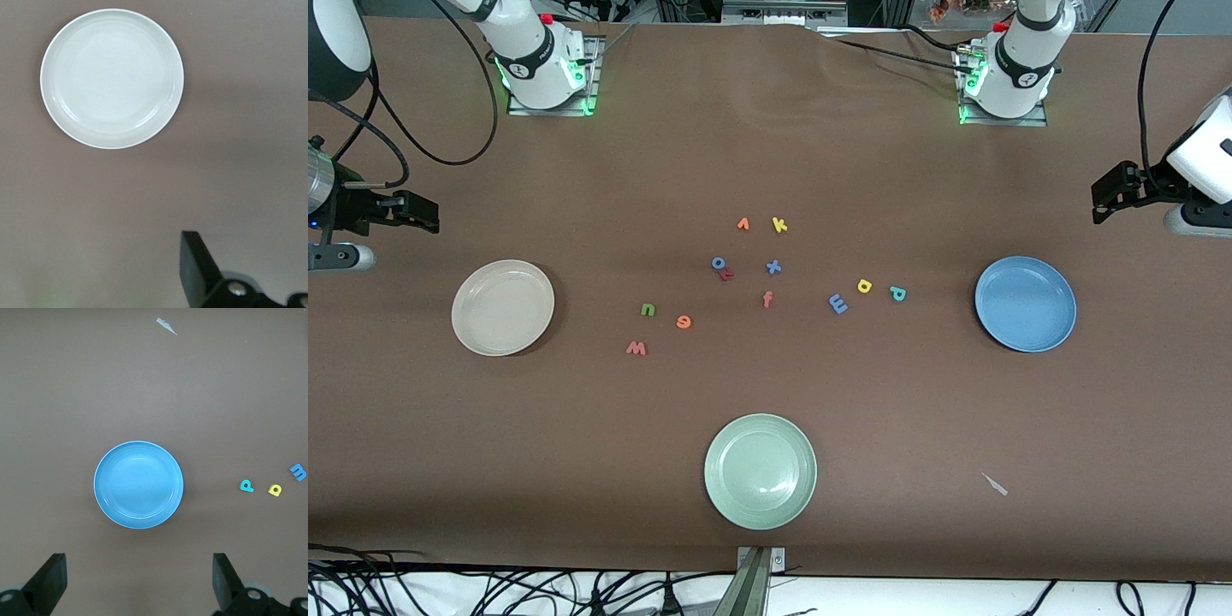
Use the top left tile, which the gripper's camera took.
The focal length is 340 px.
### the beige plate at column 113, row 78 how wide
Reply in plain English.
I'd say 7.8 inches.

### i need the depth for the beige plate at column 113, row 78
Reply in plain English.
Close to 19.5 inches.

